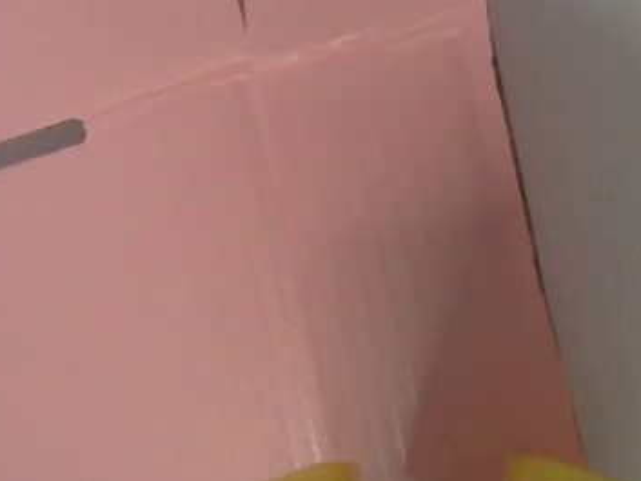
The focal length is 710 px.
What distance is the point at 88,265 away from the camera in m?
0.16

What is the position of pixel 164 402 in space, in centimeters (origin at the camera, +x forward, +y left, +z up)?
(14.3, 3.0, -3.1)

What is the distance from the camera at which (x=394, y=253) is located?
0.380 ft

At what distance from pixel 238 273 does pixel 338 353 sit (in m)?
0.03

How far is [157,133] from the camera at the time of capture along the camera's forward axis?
145mm

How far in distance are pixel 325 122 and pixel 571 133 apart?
0.137 feet

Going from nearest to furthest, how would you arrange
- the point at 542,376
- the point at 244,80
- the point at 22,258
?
the point at 542,376, the point at 244,80, the point at 22,258

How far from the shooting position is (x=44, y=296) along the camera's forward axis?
164mm

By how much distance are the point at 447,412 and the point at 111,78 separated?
0.10 meters

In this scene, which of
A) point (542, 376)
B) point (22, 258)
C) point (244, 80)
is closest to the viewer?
point (542, 376)

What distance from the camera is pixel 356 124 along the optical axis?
0.392ft

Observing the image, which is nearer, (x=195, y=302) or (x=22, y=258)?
(x=195, y=302)

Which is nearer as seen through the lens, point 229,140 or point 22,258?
point 229,140

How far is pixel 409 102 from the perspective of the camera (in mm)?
114

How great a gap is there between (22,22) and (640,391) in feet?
0.49

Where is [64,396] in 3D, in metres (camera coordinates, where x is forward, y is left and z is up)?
(0.159, 0.053, -0.033)

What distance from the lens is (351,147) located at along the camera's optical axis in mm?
120

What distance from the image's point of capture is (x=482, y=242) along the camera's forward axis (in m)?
0.11

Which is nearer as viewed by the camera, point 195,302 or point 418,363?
point 418,363

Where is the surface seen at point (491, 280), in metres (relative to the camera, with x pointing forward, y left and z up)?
(0.108, -0.027, -0.006)

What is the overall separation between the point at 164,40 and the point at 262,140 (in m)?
0.03

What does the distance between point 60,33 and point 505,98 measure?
9.9cm

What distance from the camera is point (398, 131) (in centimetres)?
11.6
